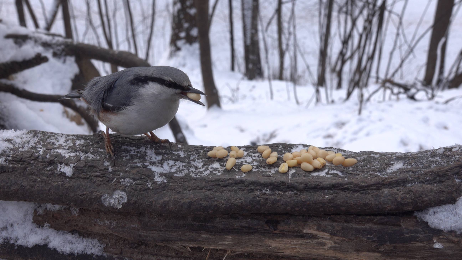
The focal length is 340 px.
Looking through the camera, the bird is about 0.303 metres away.
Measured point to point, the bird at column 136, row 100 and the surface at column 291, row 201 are 0.158 metres apart.
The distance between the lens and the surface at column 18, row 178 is 0.285 metres.
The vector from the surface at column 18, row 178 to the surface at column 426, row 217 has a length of 0.325 metres.
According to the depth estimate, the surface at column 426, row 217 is 0.260 metres from the camera.
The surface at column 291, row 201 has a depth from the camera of 0.267 metres.
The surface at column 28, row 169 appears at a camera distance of 0.289 metres.
